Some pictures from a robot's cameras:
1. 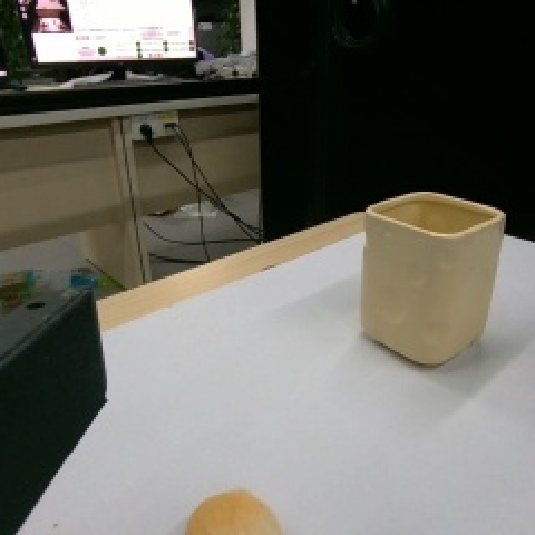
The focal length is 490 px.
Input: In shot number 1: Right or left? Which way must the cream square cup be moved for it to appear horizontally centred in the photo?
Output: left
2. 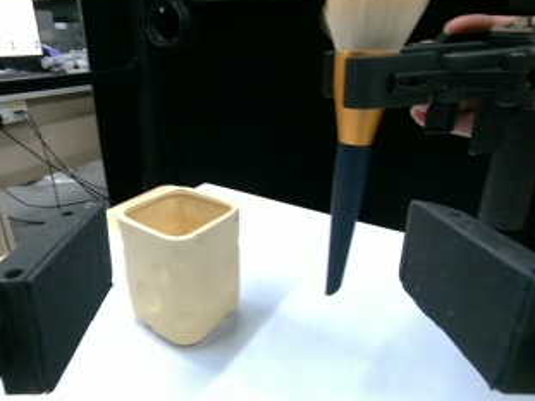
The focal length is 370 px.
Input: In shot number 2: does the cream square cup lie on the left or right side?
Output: left
